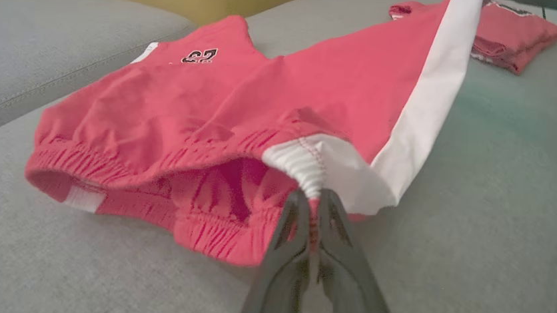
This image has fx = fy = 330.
Q1. What is the distance between the camera and pixel (462,150), in inches?
A1. 9.8

Q2. Please tell me the depth of pixel (68,291) as seen from the camera. [inches]
A2. 6.8

Q3. From the camera, how far is pixel (223,77), in inches?
A3. 12.1

Q4. depth from camera for pixel (487,198)
[inches]
A4. 8.5

Q5. How much distance lies between pixel (487,198) and pixel (163,82), point to point, in inches?
A5. 10.9

Q6. How distant is pixel (354,260) from pixel (223,77), in inches?
A6. 10.3

